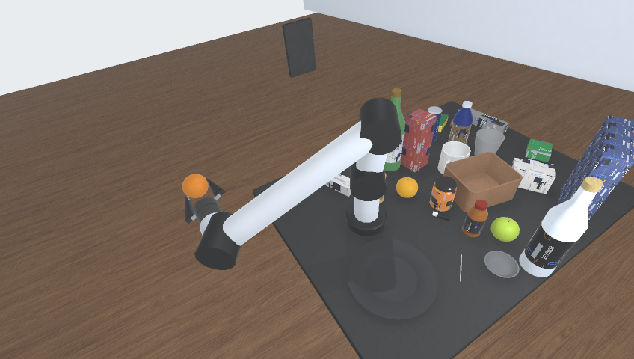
<question>Camera-to-cup at column 489, row 137 range? Reply in plain English.</question>
<answer>The camera is 45.2 inches from the cup at column 489, row 137.</answer>
<question>Which is nearer to the camera, would you say: the box at column 603, row 161 or the bottle at column 461, row 123? Reply in plain English.</question>
<answer>It's the box.</answer>
<question>Estimate the camera's range to pixel column 555, row 218. Reply in plain English.</question>
<answer>Approximately 27.1 inches.</answer>
<question>Of the two, pixel column 134, row 221 and pixel column 413, row 153, which is closest to the camera? Reply in plain English.</question>
<answer>Going with pixel column 413, row 153.</answer>
<question>Work out how far pixel column 558, row 304 is from the camera's viewpoint. Reply in plain English.</question>
<answer>It's roughly 55.9 inches from the lens.</answer>
